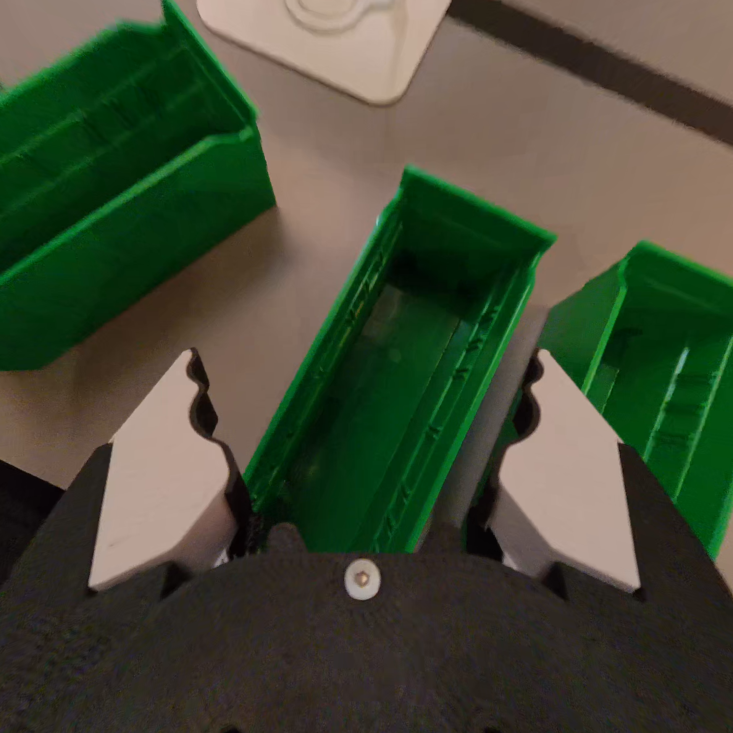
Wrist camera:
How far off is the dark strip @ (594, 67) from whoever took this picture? 31.5 centimetres
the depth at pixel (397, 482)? 23.3 centimetres
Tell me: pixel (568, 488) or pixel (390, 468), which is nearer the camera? pixel (568, 488)
